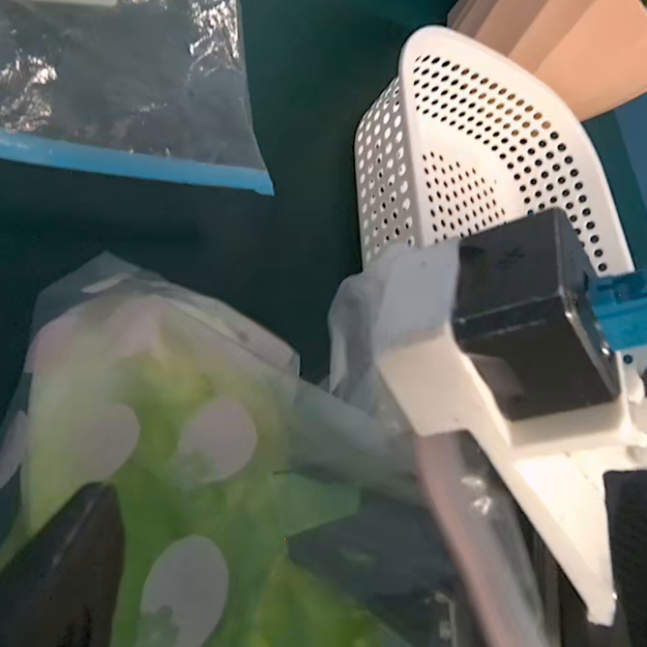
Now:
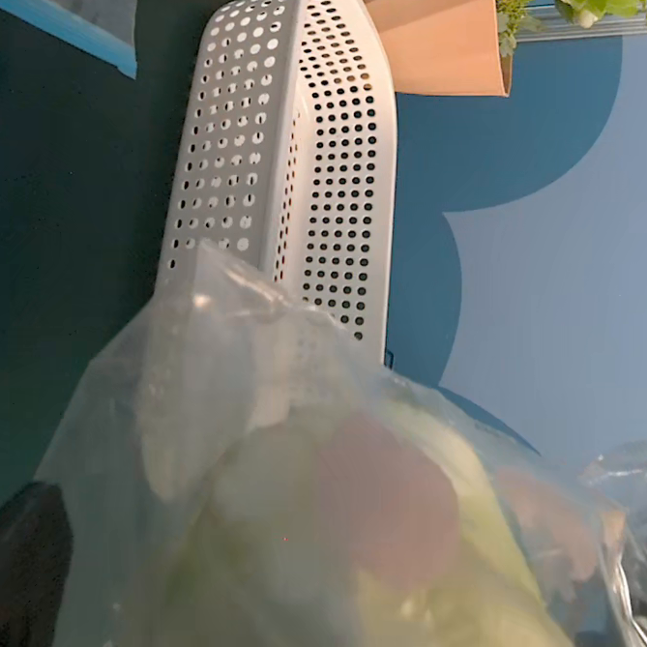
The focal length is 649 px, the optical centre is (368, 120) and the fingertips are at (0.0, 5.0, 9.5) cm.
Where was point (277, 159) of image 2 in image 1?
[420, 211]
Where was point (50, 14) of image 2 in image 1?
[182, 168]
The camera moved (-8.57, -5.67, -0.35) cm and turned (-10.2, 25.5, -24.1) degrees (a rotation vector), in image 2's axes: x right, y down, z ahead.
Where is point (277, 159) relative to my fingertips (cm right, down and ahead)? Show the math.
Match in image 1: (420, 211)
Lens distortion: small
Without the rotation = (420, 211) rotated by (10.2, -25.5, 24.1) degrees = (109, 49)
Parallax in x = 109 - 277 = -168 px
Pixels from centre = 109 - 368 = -259 px
Depth = (focal length × move right - pixels from centre × move ahead) / parallax = (649 × (-8.57) - (-259) × (-0.35)) / (-168) = (-5561.93 - 90.65) / (-168) = -5652.58 / (-168) = 33.6 cm
Right of the camera ≈ -4.7 cm
Down from the camera ≈ 1.8 cm
Offset = (right, down, depth) - fingertips = (-4.7, 1.8, 33.6) - (0.0, 5.0, 9.5) = (-4.7, -3.2, 24.1) cm
Between the fingers? no
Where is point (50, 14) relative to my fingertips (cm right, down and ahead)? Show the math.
Match in image 1: (182, 168)
Lens distortion: small
Without the rotation = (182, 168) rotated by (10.2, -25.5, 24.1) degrees = (-180, -127)
Parallax in x = -180 - 50 = -230 px
Pixels from centre = -180 - 368 = -548 px
Depth = (focal length × move right - pixels from centre × move ahead) / parallax = (649 × (-8.57) - (-548) × (-0.35)) / (-230) = (-5561.93 - 191.8) / (-230) = -5753.73 / (-230) = 25.0 cm
Right of the camera ≈ -12.2 cm
Down from the camera ≈ -3.9 cm
Offset = (right, down, depth) - fingertips = (-12.2, -3.9, 25.0) - (0.0, 5.0, 9.5) = (-12.2, -8.9, 15.5) cm
Between the fingers? no
